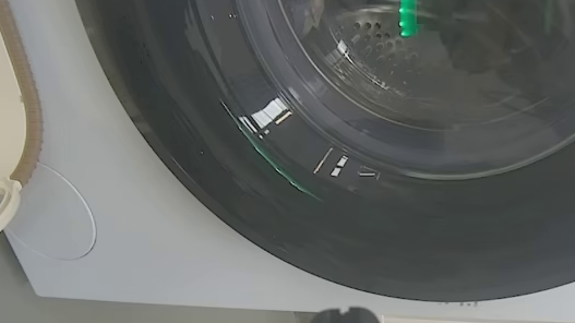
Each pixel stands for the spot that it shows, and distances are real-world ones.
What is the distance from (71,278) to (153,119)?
24.5 centimetres

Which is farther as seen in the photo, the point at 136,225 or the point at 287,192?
the point at 136,225

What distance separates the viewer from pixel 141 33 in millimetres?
370

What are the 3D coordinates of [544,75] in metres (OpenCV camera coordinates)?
(0.177, -0.059, 0.356)

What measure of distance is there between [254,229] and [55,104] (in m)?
0.19

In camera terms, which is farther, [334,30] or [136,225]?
[136,225]

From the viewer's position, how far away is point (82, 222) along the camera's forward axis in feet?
1.66

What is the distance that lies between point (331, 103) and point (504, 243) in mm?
165

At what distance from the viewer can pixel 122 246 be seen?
0.51 m

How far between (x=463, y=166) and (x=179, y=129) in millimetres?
203

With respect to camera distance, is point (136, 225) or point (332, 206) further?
point (136, 225)

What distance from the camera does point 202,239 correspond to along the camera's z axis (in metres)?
0.48

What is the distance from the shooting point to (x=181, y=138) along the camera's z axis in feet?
1.27

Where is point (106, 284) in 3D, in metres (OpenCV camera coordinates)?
(-0.175, 0.122, 0.535)

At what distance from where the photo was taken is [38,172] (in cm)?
49.3

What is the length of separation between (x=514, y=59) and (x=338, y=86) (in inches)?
4.99

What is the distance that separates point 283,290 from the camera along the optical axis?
48.0cm

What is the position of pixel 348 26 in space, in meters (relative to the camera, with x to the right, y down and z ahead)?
(0.046, -0.097, 0.399)

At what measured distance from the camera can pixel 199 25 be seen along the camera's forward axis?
37.3 centimetres

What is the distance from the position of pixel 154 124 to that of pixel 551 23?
278 mm

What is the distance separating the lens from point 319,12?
0.40 meters
